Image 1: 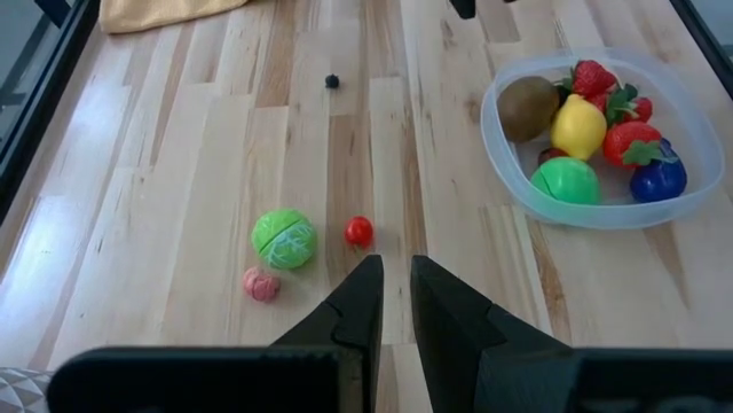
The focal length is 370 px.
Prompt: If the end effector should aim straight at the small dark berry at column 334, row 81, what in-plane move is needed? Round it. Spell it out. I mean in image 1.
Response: left: five centimetres and up: five centimetres

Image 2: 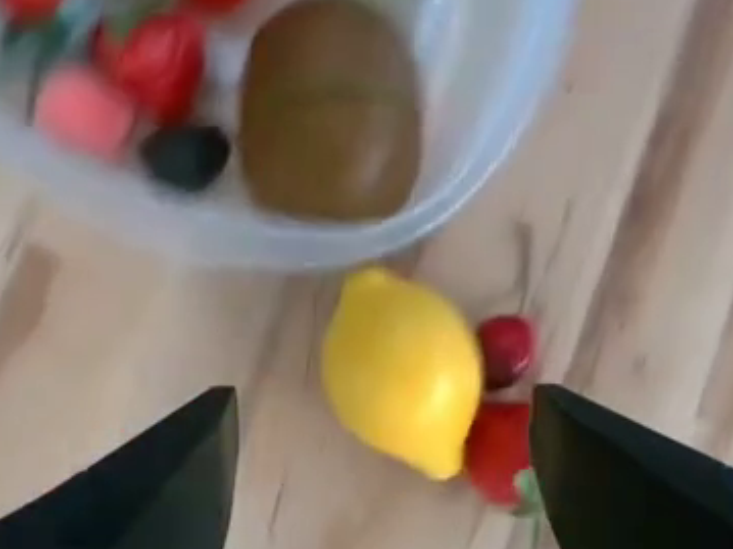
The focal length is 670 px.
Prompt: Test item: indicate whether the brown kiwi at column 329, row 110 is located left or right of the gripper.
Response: left

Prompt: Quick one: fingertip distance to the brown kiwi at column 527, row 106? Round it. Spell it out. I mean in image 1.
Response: twenty-six centimetres

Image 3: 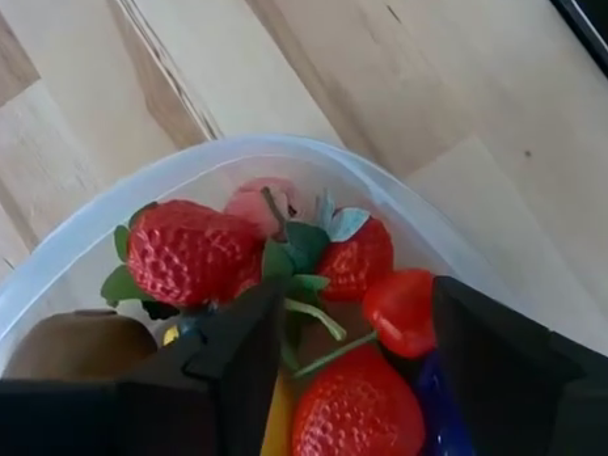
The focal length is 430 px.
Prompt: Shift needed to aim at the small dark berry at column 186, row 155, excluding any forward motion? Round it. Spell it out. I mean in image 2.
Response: left: five centimetres and up: three centimetres

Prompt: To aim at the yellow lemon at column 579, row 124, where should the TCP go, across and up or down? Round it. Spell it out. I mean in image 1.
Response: right: sixteen centimetres and up: two centimetres

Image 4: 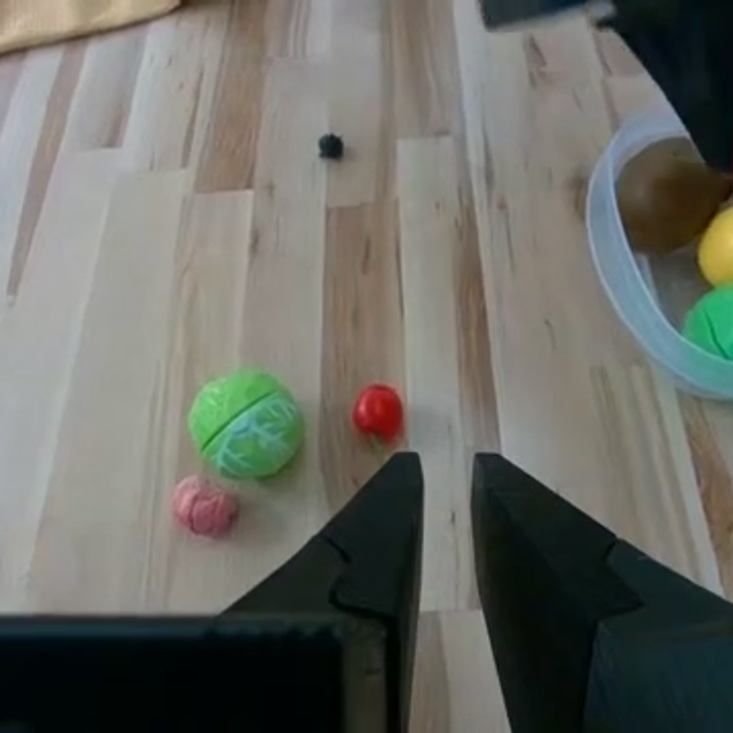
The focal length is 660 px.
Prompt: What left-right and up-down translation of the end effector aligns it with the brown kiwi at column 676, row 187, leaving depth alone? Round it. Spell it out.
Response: right: twelve centimetres and up: three centimetres

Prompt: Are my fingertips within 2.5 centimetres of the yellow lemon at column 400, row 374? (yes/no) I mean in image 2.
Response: no

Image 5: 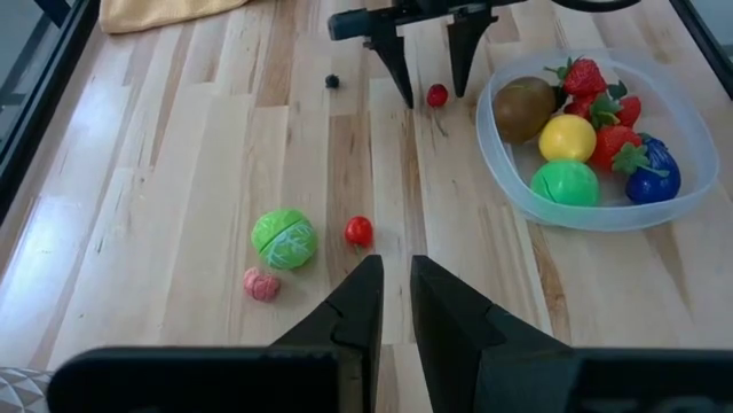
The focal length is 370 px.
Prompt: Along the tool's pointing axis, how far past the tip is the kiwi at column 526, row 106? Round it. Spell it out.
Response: twenty-three centimetres

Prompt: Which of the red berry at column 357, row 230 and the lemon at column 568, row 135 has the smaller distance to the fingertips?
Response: the red berry

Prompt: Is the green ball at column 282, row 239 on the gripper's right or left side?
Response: left

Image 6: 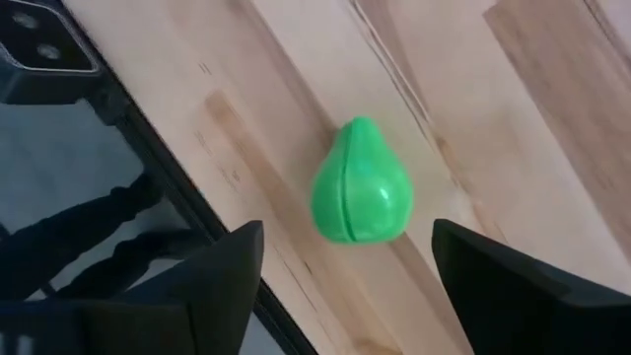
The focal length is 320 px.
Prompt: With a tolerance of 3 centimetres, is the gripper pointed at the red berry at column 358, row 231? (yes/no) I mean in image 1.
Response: no

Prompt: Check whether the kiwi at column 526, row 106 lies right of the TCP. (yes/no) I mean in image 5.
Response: yes

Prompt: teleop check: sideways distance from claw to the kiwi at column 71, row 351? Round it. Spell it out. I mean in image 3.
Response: left: nine centimetres

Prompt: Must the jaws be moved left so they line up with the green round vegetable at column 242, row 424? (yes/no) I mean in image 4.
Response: yes

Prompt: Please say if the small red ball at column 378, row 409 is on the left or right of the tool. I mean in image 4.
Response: left

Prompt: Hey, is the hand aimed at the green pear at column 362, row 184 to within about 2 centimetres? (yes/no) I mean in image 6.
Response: yes

